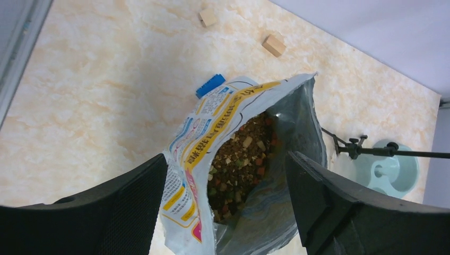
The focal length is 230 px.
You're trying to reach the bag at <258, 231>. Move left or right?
Right
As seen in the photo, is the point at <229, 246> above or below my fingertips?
Below
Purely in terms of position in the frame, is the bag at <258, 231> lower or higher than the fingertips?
Lower
